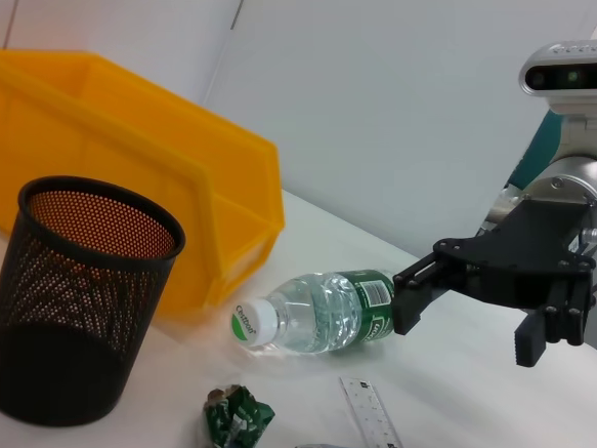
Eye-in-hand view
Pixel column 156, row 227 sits 35 cm from the camera.
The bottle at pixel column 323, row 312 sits 46 cm from the camera.
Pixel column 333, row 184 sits 83 cm from the camera.
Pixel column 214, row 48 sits 80 cm from the camera.
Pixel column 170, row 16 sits 65 cm from the camera.
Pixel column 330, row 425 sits 41 cm from the camera.
